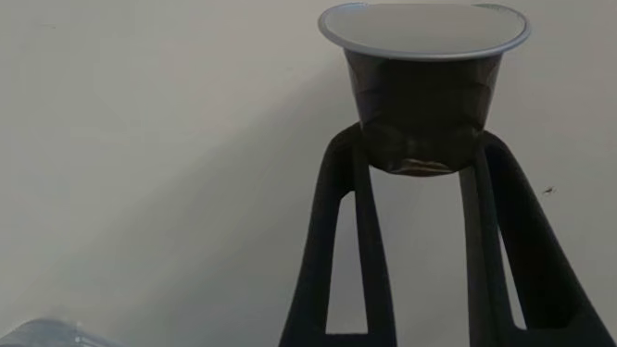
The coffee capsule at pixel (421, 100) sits 10.8 centimetres from the camera.
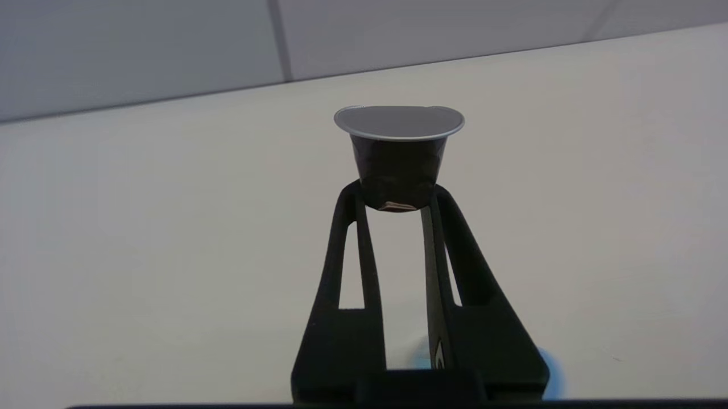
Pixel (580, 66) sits 48.6 centimetres from the camera.
